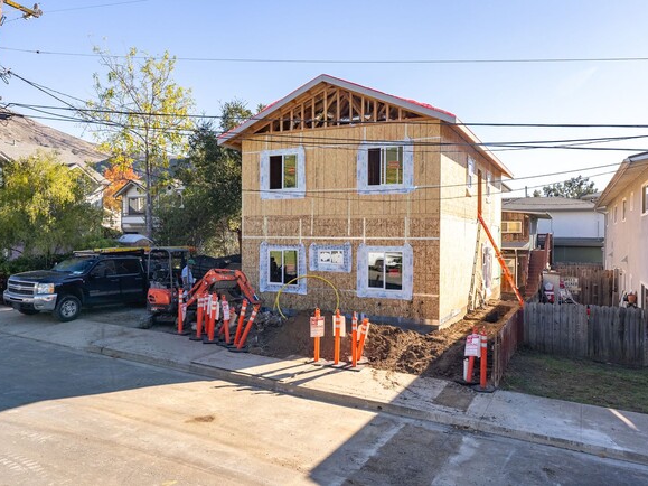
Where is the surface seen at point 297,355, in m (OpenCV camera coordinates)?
(-0.65, 2.74, 11.58)

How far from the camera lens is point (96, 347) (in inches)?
478

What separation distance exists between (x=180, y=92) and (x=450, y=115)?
55.0ft

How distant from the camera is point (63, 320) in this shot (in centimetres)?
1508

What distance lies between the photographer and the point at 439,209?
525 inches

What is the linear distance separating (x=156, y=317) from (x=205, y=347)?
10.8 feet

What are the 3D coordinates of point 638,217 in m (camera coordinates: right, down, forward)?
(10.17, -0.82, 15.05)

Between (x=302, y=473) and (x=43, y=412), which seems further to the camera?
(x=43, y=412)

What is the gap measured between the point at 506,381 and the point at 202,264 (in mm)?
12950

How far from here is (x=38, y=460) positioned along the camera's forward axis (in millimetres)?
5963

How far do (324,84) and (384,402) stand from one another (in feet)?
32.8

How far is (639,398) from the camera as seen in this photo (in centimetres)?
895

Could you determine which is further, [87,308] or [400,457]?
[87,308]

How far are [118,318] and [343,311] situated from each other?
7.46 m

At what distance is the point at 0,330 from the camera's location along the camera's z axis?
1420 centimetres

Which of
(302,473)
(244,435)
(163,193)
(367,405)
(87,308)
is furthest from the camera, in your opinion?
(163,193)

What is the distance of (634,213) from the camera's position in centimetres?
1622

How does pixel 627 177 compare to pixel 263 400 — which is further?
pixel 627 177

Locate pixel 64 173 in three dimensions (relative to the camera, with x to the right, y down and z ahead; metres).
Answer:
(-10.13, -2.73, 18.83)

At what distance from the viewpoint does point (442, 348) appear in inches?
461

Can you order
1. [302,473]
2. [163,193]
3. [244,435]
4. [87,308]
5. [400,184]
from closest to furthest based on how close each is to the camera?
[302,473] → [244,435] → [400,184] → [87,308] → [163,193]

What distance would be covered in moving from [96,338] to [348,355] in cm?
696

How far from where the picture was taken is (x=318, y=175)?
593 inches
